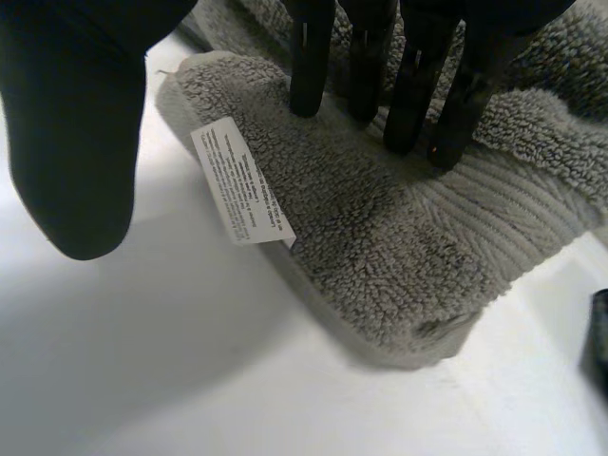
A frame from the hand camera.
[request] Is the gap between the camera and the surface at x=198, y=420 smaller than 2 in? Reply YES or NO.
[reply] NO
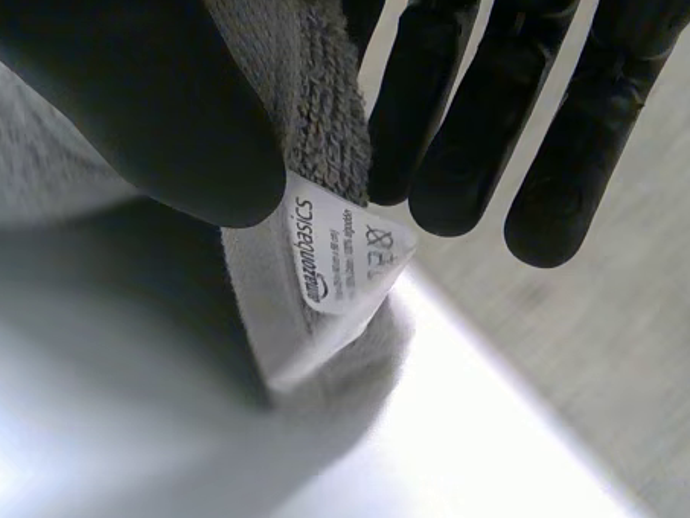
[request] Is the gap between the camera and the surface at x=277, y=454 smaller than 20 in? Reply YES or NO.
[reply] YES
